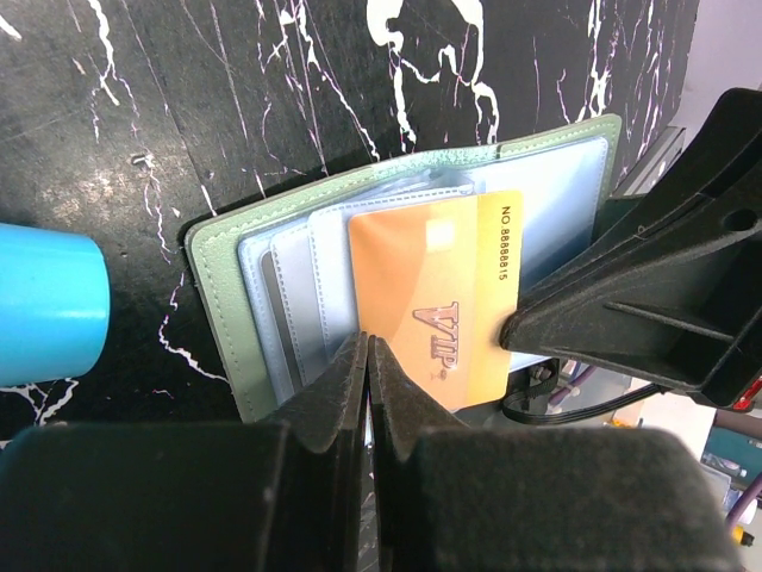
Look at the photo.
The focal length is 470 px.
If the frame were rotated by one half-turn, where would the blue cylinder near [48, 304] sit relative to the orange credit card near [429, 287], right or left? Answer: Right.
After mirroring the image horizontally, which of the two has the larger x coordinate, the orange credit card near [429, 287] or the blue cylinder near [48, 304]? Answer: The blue cylinder.
